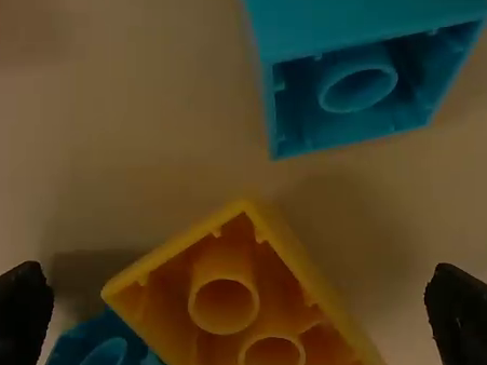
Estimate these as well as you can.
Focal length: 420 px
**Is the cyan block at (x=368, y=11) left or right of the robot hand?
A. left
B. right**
B

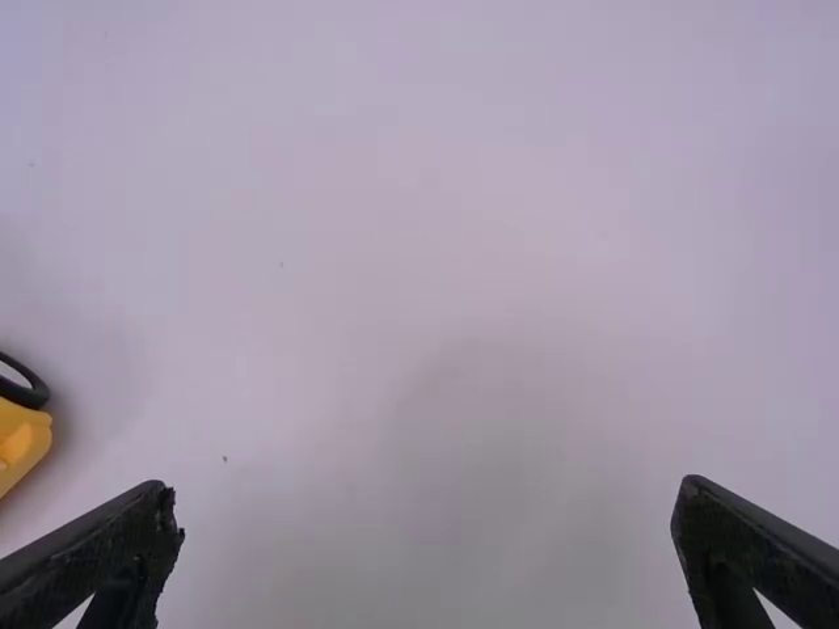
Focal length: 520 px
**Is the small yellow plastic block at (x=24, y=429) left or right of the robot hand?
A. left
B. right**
A

